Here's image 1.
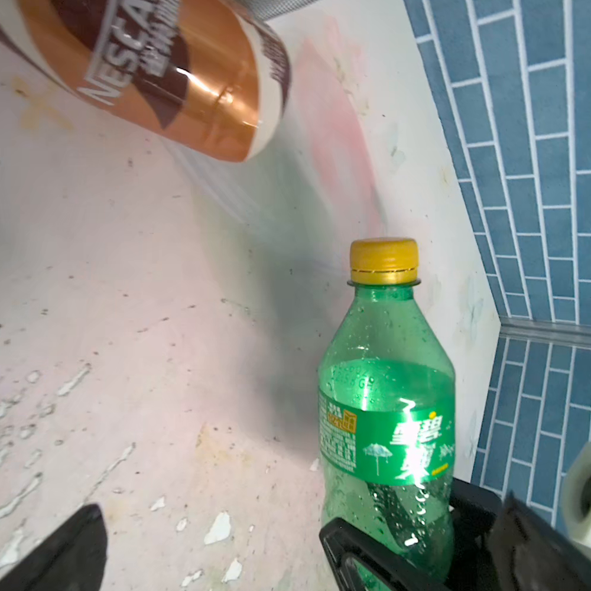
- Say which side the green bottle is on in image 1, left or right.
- Right.
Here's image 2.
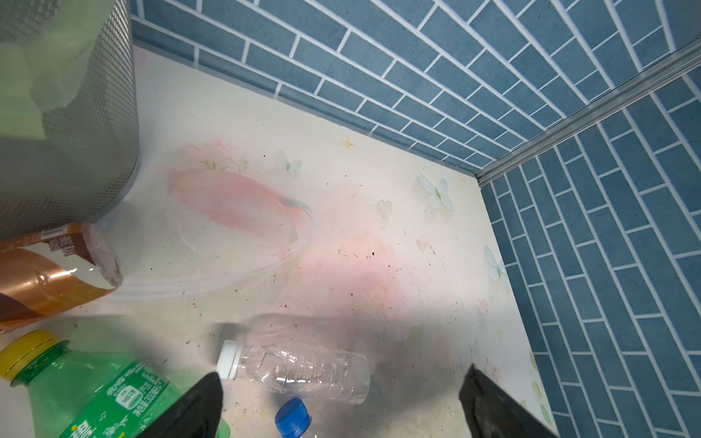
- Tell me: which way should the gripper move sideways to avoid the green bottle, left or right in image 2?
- Right.
